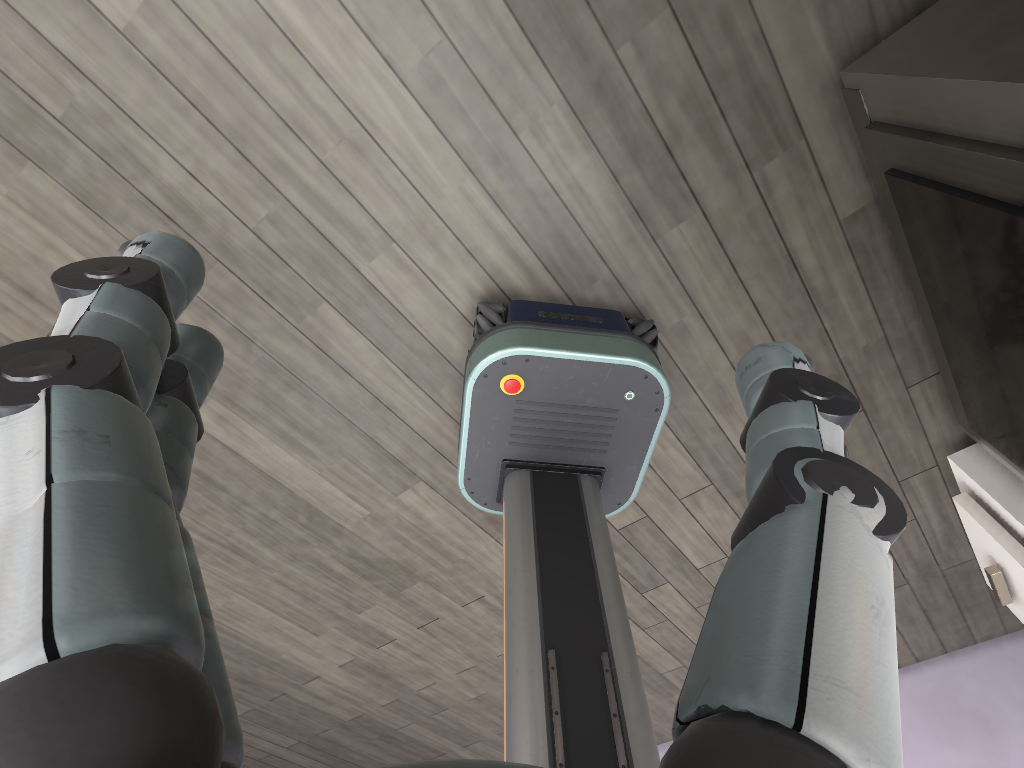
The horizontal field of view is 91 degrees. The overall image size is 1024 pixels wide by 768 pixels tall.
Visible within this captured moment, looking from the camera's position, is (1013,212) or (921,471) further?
(921,471)

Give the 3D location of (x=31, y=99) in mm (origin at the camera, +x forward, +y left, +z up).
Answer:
(918, 880, 521)

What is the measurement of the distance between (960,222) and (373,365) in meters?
1.157

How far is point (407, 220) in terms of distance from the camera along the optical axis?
1050mm

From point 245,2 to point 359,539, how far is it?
1371 millimetres

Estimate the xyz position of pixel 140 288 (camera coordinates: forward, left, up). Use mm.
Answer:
(89, 66, 17)

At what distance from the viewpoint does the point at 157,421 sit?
0.094 metres

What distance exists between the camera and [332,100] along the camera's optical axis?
3.041 feet

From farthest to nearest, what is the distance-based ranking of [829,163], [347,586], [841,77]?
[347,586] > [829,163] > [841,77]

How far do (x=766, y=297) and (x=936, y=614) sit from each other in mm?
1647

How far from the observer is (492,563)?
168.2 centimetres

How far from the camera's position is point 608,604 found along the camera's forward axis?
837 millimetres

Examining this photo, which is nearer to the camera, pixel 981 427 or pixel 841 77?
pixel 841 77

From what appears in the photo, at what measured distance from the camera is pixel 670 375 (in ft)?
4.186

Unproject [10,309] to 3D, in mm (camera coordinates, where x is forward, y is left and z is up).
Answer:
(1146, 1147, 170)

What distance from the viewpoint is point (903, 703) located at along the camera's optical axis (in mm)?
2033

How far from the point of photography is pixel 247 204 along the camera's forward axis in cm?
102.7

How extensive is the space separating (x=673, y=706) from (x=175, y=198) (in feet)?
8.641

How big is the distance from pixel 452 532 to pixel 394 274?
863 mm

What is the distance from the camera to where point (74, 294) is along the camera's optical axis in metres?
0.085

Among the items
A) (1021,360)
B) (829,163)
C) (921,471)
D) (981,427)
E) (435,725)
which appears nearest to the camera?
(1021,360)

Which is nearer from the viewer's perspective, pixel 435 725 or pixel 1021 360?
pixel 1021 360

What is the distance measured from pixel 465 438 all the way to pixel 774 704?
1017 millimetres
